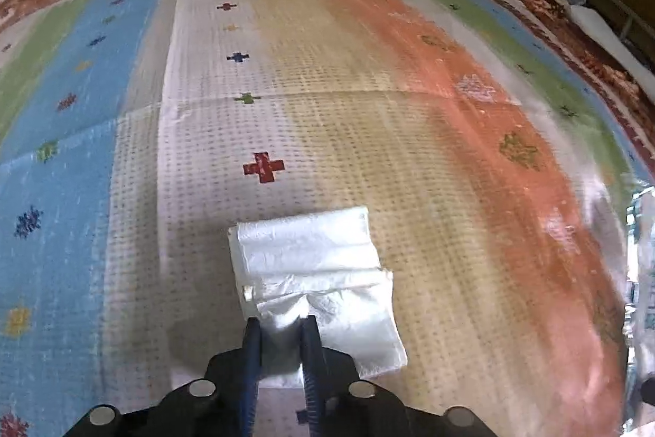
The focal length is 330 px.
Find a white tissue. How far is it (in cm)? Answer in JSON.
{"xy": [312, 265], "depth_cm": 12.6}
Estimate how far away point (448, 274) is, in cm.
13.8
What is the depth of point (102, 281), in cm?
13.2
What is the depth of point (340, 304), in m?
0.12
